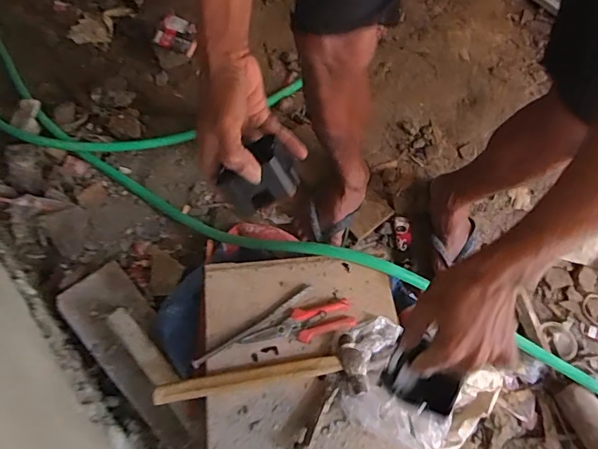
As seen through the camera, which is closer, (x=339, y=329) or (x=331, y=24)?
(x=331, y=24)

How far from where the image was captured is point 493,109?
1078 millimetres

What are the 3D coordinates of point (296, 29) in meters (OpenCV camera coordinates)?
(-0.002, -0.223, 0.527)

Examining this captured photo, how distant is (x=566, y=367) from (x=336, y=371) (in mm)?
436

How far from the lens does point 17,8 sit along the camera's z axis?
118.8 centimetres

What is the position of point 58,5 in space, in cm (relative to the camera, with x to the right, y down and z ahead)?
(-62.5, -57.0, 121.6)

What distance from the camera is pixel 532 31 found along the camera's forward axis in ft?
3.912

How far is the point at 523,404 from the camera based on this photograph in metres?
0.782

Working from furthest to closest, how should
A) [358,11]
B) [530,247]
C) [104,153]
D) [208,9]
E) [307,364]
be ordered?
1. [104,153]
2. [307,364]
3. [358,11]
4. [208,9]
5. [530,247]

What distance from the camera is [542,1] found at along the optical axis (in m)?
1.236

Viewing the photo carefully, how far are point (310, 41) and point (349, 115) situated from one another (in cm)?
16.4

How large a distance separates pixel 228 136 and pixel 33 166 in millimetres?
741

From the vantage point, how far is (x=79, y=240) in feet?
2.940

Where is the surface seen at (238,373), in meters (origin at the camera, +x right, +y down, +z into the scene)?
(-0.085, 0.212, 0.666)

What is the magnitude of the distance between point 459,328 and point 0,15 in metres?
1.339

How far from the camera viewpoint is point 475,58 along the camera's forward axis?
116.6 centimetres

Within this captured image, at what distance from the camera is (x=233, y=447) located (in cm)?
62.0

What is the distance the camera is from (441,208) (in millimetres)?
880

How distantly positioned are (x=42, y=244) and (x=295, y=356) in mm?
542

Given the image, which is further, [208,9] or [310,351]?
[310,351]

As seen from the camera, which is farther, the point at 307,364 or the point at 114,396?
the point at 114,396

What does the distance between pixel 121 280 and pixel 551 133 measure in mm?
730

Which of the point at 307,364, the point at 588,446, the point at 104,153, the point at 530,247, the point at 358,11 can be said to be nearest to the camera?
the point at 530,247
